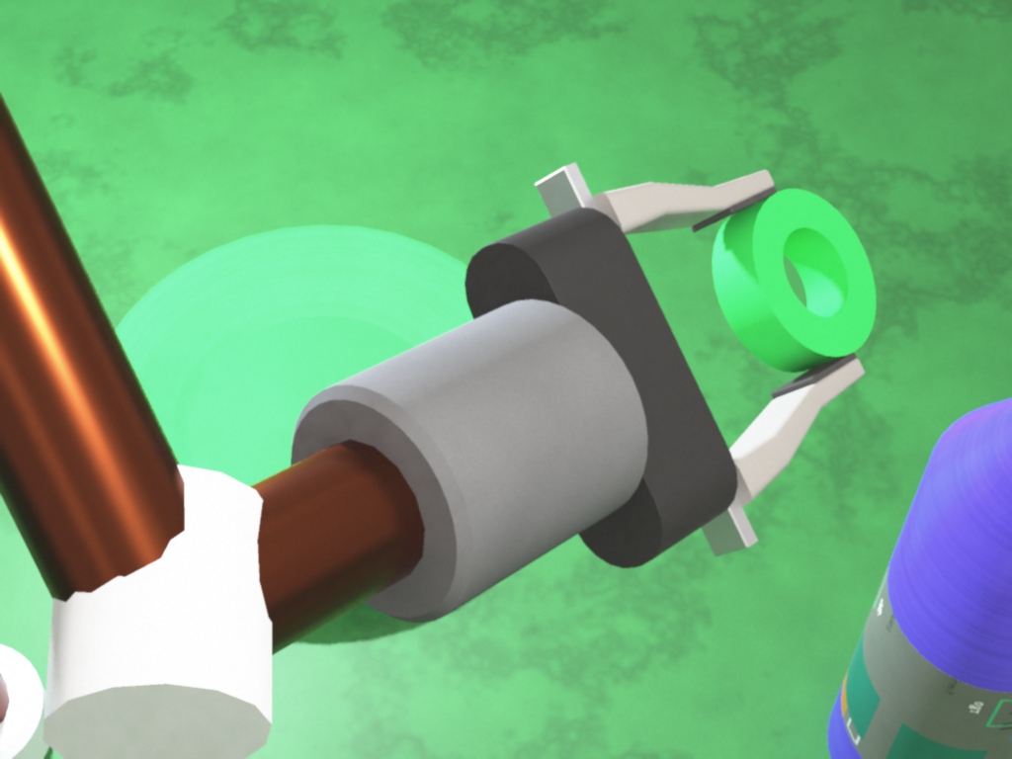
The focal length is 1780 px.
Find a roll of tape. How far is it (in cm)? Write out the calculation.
Pixel: (769, 294)
Endpoints: (755, 203), (832, 359)
Apparent span = √((832 - 755)² + (359 - 203)²) = 174 px
True span ≈ 5.8 cm
Depth = focal length × true span / apparent span = 1780 × 5.8 / 174 = 59.3 cm
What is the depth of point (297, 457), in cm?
48.7
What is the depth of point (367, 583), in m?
0.450
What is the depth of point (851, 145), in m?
1.082
